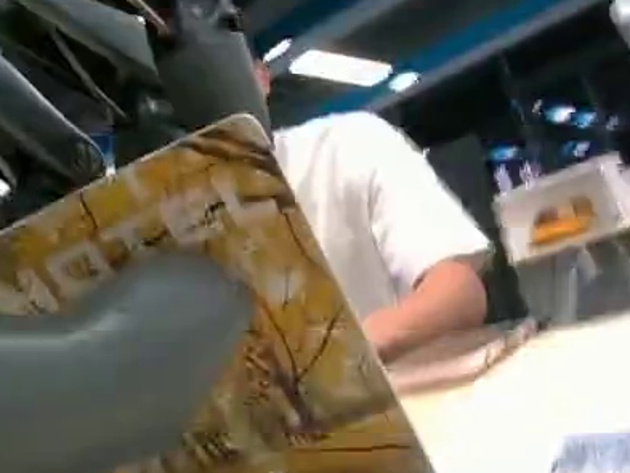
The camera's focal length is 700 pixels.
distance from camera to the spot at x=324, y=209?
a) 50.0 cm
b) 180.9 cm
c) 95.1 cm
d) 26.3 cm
c) 95.1 cm
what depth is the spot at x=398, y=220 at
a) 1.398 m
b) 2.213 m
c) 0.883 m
c) 0.883 m
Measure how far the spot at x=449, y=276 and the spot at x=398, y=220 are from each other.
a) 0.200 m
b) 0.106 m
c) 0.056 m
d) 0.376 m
b) 0.106 m
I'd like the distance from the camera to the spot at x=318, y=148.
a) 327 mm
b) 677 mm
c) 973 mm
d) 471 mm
c) 973 mm
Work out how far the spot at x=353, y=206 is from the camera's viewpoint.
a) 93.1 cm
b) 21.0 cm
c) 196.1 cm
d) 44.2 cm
a) 93.1 cm
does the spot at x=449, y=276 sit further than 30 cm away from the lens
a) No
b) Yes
b) Yes
